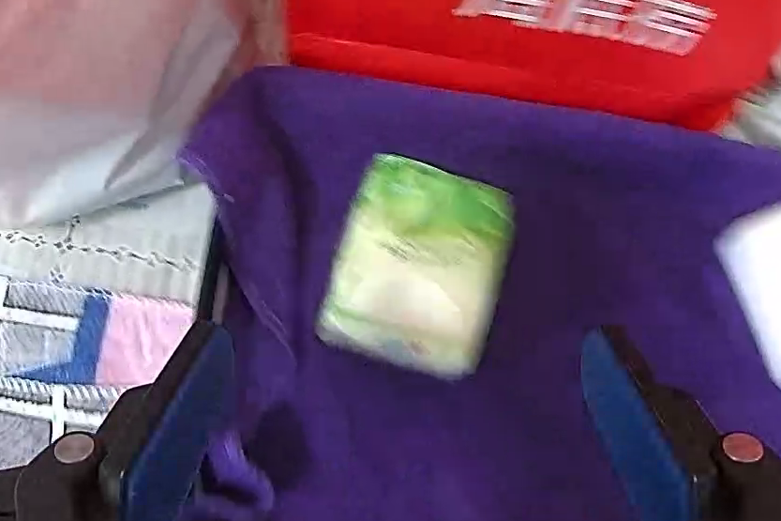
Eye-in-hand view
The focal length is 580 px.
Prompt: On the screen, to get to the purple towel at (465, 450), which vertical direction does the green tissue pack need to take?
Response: Down.

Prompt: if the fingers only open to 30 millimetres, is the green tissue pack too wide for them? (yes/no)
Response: Yes.

